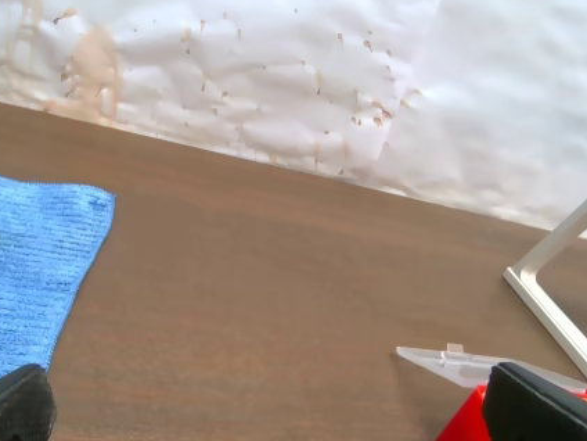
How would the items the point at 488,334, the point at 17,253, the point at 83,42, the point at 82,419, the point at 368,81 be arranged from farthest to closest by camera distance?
the point at 368,81 > the point at 83,42 > the point at 488,334 > the point at 17,253 > the point at 82,419

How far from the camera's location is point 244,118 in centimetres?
59.2

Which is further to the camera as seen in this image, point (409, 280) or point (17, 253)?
point (409, 280)

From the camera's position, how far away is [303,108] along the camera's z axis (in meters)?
0.598

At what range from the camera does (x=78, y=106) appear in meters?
0.553

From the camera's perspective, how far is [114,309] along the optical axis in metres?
0.313

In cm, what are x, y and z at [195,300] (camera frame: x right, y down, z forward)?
(-7.8, 6.3, 35.0)

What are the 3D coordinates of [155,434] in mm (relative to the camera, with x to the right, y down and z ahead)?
(-79, 122, 248)

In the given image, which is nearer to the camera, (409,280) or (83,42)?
(409,280)

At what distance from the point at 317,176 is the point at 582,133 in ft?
1.286

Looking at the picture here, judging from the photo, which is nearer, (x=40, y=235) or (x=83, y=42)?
(x=40, y=235)

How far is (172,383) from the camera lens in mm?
280

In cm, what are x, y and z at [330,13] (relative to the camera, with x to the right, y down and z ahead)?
(4.3, -24.9, 54.7)

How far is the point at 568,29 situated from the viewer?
60.6cm

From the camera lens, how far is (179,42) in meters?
0.536

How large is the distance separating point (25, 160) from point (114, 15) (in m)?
0.204

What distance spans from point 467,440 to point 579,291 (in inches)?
15.81

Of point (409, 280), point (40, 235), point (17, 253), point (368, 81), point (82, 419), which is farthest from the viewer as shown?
point (368, 81)

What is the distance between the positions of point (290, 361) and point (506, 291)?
0.315m

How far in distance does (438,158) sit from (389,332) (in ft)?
1.143

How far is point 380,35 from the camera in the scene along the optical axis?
56.9 cm

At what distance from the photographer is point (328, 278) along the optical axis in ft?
1.438

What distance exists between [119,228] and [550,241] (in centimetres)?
45.5
